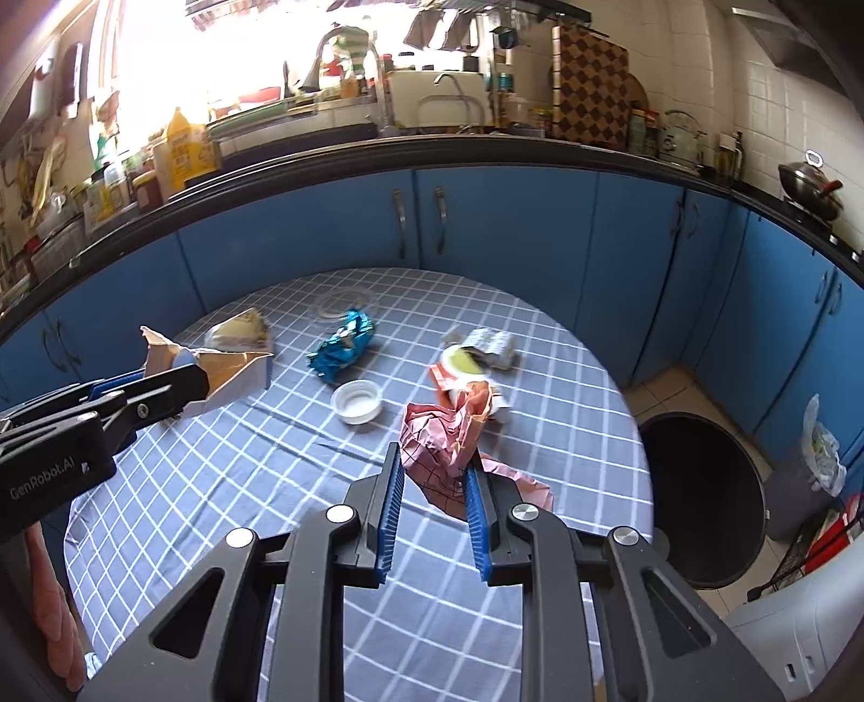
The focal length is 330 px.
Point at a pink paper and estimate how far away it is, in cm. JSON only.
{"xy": [439, 437], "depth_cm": 11.5}
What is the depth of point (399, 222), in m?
0.48
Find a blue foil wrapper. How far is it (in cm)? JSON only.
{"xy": [349, 342], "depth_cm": 30.2}
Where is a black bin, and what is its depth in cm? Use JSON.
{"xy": [685, 466], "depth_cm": 34.5}
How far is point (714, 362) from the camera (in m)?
0.94
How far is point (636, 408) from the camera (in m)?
1.01
